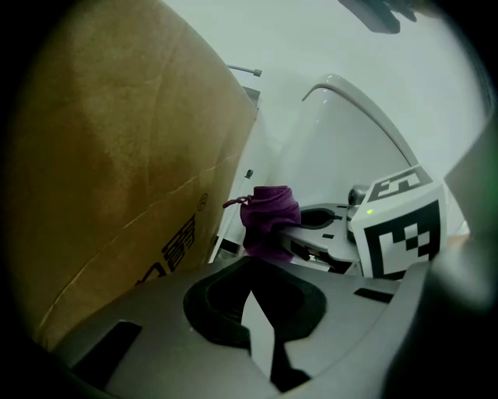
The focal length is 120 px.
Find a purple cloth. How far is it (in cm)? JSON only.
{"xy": [272, 208], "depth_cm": 14.2}
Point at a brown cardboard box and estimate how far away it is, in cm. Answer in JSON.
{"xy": [180, 117], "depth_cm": 6.6}
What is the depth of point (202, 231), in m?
0.263
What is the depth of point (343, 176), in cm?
15.2
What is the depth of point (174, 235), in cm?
13.9
